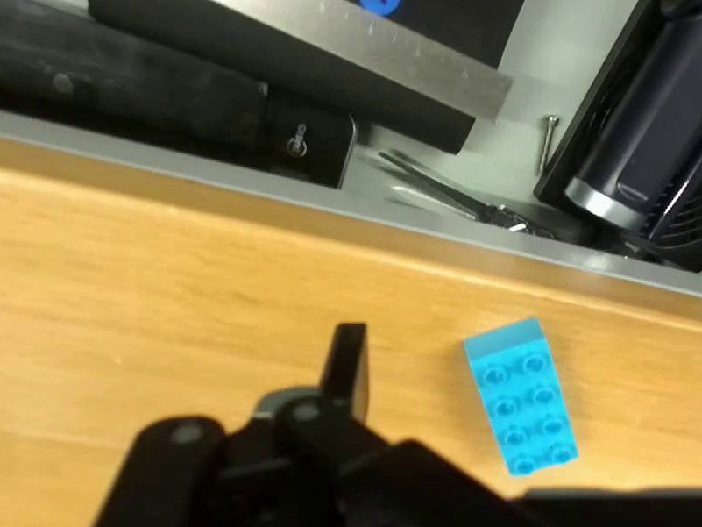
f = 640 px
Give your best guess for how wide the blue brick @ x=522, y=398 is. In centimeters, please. 3.3 centimeters
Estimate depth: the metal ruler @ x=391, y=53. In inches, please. 13.2 inches
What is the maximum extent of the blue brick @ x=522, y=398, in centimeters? 6.8 centimeters
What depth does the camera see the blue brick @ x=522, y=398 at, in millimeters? 276 millimeters
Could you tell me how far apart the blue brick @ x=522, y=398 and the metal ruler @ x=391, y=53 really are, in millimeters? 192 millimeters
